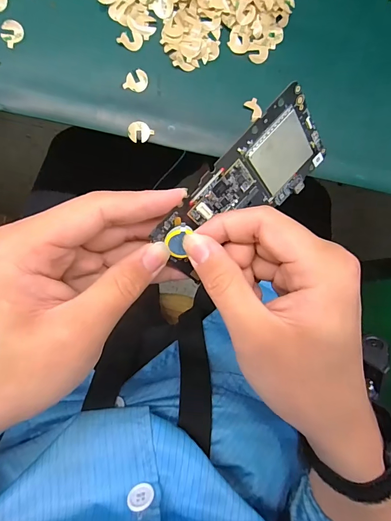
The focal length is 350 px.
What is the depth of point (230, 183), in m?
0.213
